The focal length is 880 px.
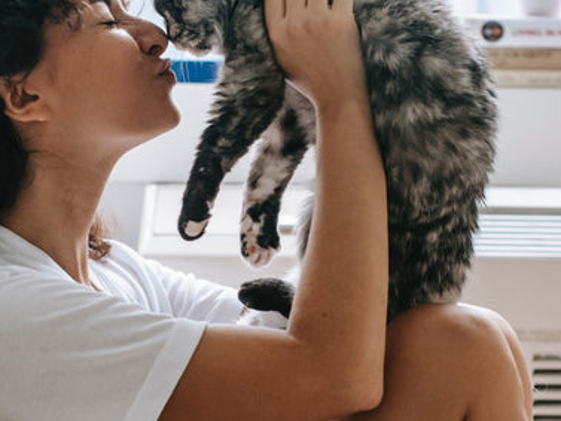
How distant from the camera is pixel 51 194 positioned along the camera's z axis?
113 cm

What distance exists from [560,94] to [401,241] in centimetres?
115

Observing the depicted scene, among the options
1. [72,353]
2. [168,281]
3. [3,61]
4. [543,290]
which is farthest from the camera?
[543,290]

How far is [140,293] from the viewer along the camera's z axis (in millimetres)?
1295

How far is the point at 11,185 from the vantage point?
1124 millimetres

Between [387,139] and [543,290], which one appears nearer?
[387,139]

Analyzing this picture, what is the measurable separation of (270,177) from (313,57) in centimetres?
21

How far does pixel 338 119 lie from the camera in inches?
42.7

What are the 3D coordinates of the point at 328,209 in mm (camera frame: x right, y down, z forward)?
(56, -2, 1039)

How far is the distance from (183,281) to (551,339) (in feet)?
2.60

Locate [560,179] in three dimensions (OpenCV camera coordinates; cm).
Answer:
(68, -8, 218)

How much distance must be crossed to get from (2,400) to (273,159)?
20.9 inches

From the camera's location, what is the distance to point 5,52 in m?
1.04

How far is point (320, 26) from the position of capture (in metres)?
1.10

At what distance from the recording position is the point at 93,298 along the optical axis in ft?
3.01

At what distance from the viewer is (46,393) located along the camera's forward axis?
0.87 m

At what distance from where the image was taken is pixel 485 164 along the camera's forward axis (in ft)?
3.73

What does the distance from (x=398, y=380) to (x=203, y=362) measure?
27 centimetres

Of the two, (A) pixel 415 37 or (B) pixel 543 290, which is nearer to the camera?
(A) pixel 415 37

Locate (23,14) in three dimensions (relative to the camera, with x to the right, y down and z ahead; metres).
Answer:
(-0.31, -0.24, 1.05)

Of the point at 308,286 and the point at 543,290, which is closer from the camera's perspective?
the point at 308,286

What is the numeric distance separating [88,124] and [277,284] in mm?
329

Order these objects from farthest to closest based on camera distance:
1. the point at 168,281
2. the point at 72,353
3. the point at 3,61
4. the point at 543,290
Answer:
the point at 543,290
the point at 168,281
the point at 3,61
the point at 72,353
